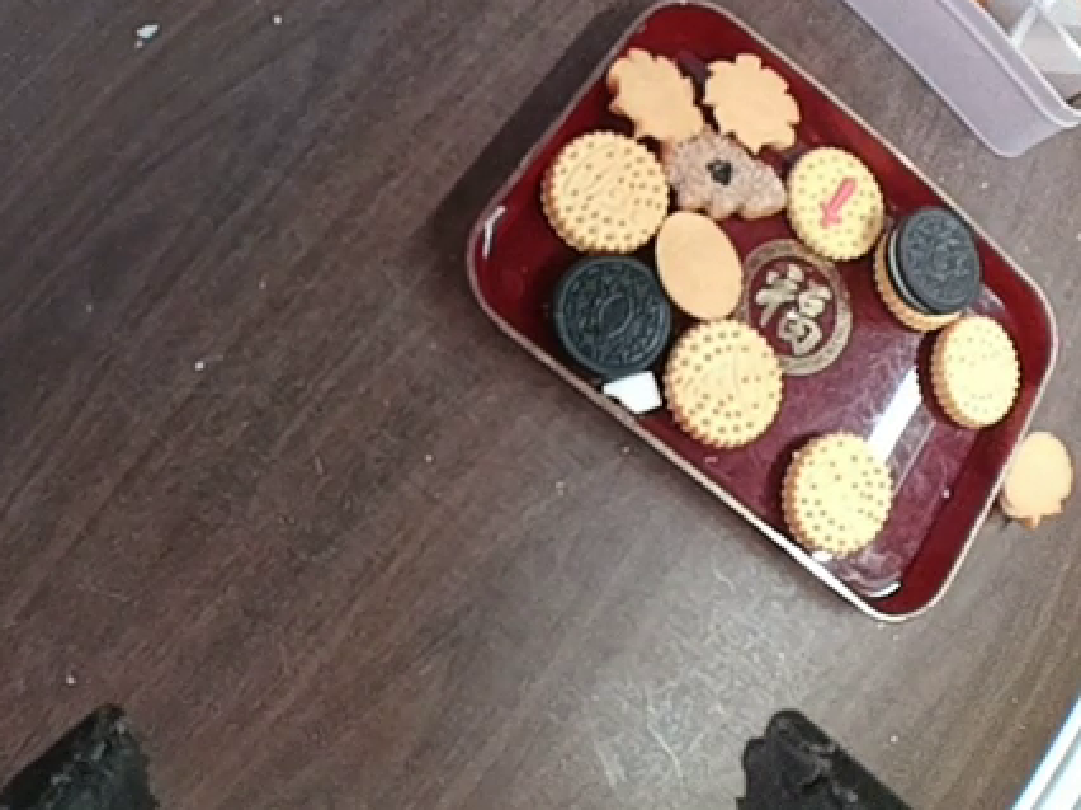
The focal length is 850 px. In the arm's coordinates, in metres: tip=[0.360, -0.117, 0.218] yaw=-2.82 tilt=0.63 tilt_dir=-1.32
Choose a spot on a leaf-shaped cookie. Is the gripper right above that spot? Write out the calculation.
Leaf-shaped cookie: pixel (752, 100)
Where the gripper would land: (414, 587)
Gap right in the image ≈ 0.135 m
Gap up in the image ≈ 0.188 m
Image right, in the arm's axes = (cos(yaw), sin(yaw)) = (cos(-2.82), sin(-2.82)) = (-0.949, -0.316)
Image up, in the arm's axes = (-sin(yaw), cos(yaw)) = (0.316, -0.949)
Move = gap right × image right + gap up × image up = 0.135 × (-0.949, -0.316) + 0.188 × (0.316, -0.949) = (-0.069, -0.221) m
Target = tip + move = (0.360, -0.117) + (-0.069, -0.221) = (0.291, -0.338) m
Length of the move = √((-0.069)² + (-0.221)²) = 0.232 m
Lined up (within 0.02 m)? 0.232 ≥ 0.02, so no
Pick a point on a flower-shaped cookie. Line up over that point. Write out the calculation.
Flower-shaped cookie: pixel (716, 181)
Where the gripper would land: (414, 587)
Gap right in the image ≈ 0.117 m
Gap up in the image ≈ 0.153 m
Image right, in the arm's axes = (cos(yaw), sin(yaw)) = (cos(-2.82), sin(-2.82)) = (-0.949, -0.316)
Image up, in the arm's axes = (-sin(yaw), cos(yaw)) = (0.316, -0.949)
Move = gap right × image right + gap up × image up = 0.117 × (-0.949, -0.316) + 0.153 × (0.316, -0.949) = (-0.063, -0.182) m
Target = tip + move = (0.360, -0.117) + (-0.063, -0.182) = (0.297, -0.299) m
Length of the move = √((-0.063)² + (-0.182)²) = 0.193 m
Lined up before moving (within 0.02 m)? 0.193 ≥ 0.02, so no
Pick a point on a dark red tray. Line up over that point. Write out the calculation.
Dark red tray: pixel (876, 397)
Where the gripper would land: (414, 587)
Gap right in the image ≈ 0.190 m
Gap up in the image ≈ 0.068 m
Image right, in the arm's axes = (cos(yaw), sin(yaw)) = (cos(-2.82), sin(-2.82)) = (-0.949, -0.316)
Image up, in the arm's axes = (-sin(yaw), cos(yaw)) = (0.316, -0.949)
Move = gap right × image right + gap up × image up = 0.190 × (-0.949, -0.316) + 0.068 × (0.316, -0.949) = (-0.159, -0.125) m
Target = tip + move = (0.360, -0.117) + (-0.159, -0.125) = (0.201, -0.242) m
Length of the move = √((-0.159)² + (-0.125)²) = 0.202 m
Lined up before moving (within 0.02 m)? 0.202 ≥ 0.02, so no
